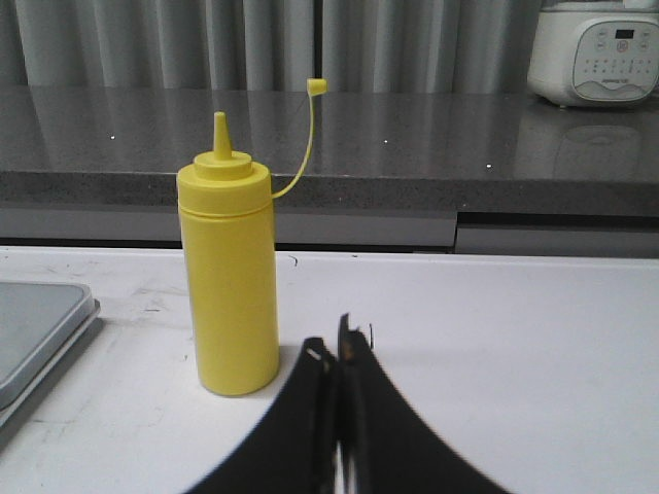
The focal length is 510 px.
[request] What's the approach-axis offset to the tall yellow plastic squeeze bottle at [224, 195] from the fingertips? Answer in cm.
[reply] 20.7 centimeters
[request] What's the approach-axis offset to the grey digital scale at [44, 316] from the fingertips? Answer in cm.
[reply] 25.8 centimeters
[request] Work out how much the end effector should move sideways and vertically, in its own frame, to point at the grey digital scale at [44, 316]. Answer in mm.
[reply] 229 millimeters to the left / 132 millimeters down
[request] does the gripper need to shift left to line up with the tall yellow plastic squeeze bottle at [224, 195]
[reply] yep
